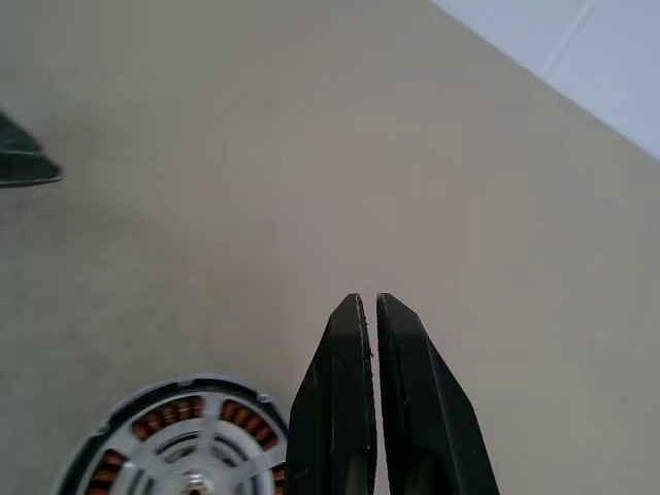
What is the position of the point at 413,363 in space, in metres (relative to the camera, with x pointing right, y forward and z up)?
(0.016, 0.074, -0.022)

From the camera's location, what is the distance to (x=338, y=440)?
0.06m

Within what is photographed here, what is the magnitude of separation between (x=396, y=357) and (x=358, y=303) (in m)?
0.02

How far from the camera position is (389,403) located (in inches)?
2.94

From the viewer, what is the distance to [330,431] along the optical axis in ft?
0.21

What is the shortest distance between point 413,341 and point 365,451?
24mm

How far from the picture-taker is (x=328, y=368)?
73 mm

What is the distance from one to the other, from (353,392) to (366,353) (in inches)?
0.40

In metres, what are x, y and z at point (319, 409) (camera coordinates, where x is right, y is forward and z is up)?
(-0.001, 0.068, -0.028)

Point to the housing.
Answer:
(187,444)

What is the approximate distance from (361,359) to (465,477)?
25 mm

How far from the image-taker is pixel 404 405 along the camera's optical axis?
0.07 meters

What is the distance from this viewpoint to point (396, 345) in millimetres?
78

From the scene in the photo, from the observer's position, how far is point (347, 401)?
2.61 inches

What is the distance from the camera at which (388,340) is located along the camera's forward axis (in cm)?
8.2
